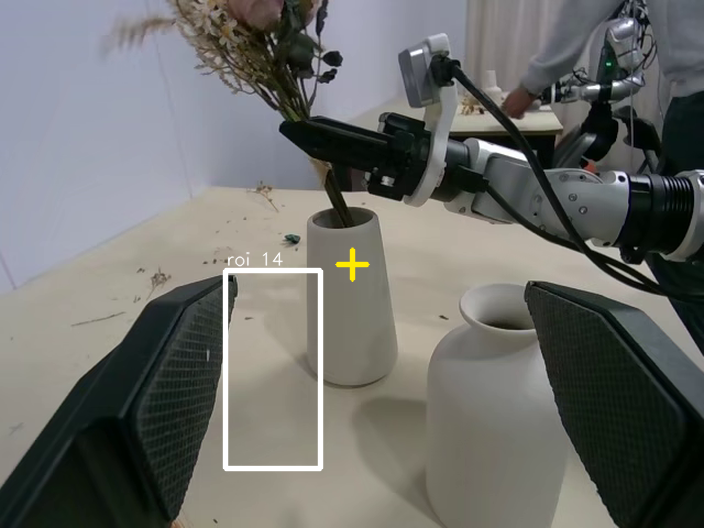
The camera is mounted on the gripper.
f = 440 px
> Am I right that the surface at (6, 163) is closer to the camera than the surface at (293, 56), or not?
Nope.
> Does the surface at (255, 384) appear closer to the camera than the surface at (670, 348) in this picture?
Nope.
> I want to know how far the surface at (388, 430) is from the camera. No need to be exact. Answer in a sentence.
That's 0.31 m.
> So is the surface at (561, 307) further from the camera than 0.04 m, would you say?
Yep.
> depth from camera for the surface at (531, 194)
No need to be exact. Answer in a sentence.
The depth is 0.30 m.
